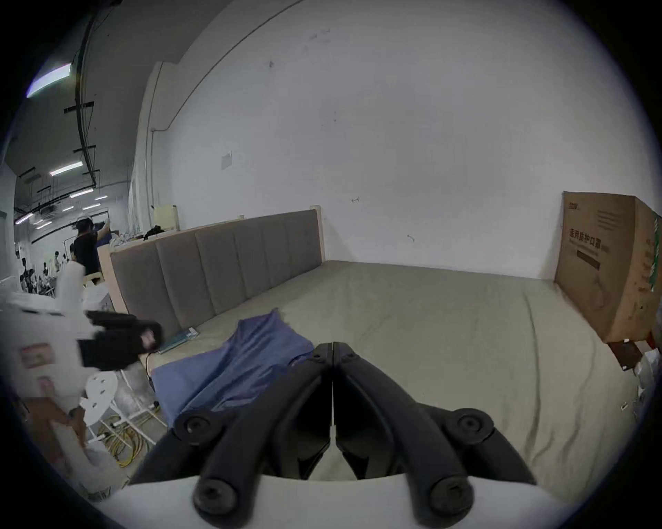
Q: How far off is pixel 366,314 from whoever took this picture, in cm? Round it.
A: 64cm
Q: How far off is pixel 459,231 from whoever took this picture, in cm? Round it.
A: 88cm
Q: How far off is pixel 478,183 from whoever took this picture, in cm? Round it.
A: 75cm
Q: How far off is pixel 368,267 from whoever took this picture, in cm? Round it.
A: 110cm
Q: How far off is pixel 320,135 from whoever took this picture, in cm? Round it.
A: 111cm
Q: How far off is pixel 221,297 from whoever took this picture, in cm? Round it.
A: 71cm
